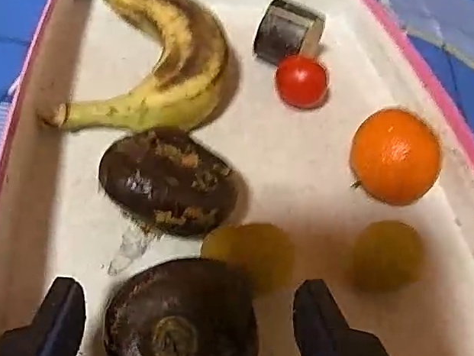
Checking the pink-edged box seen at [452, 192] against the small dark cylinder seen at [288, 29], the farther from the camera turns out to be the small dark cylinder.
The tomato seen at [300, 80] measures 1.0 inches across.
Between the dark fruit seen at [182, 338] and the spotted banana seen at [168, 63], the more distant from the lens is the spotted banana.
